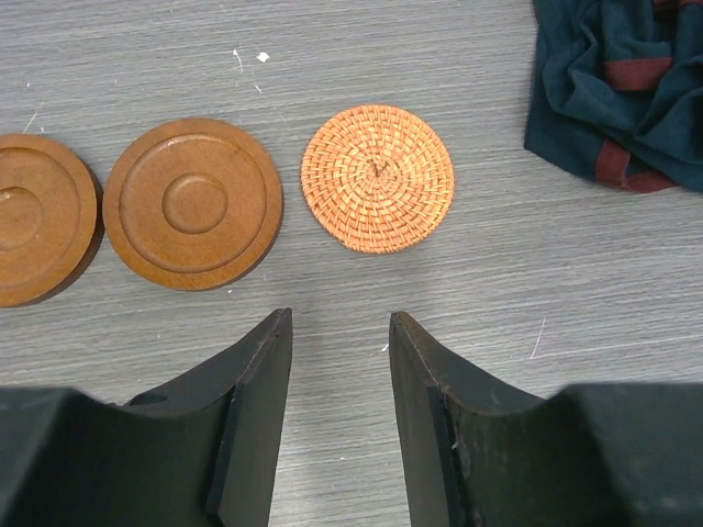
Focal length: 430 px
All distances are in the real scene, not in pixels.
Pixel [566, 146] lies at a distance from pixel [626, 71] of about 5.0 cm.
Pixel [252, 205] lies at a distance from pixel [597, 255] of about 22.0 cm.
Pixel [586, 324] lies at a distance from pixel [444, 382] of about 22.5 cm.
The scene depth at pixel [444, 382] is 8.3 cm.
